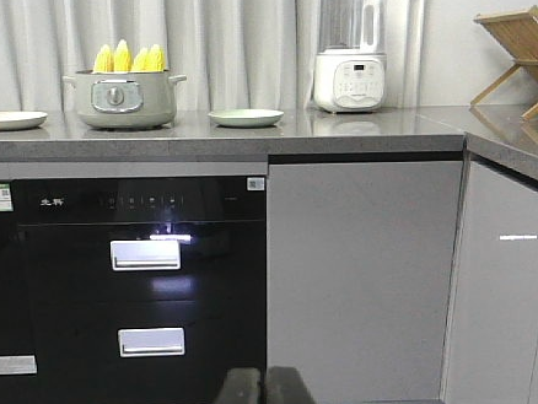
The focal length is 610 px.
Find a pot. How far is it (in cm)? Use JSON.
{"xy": [125, 98], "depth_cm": 144.3}
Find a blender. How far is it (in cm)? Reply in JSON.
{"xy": [350, 70], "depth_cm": 176.1}
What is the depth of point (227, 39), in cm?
191.5
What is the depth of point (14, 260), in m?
1.476
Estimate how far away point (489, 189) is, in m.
1.305
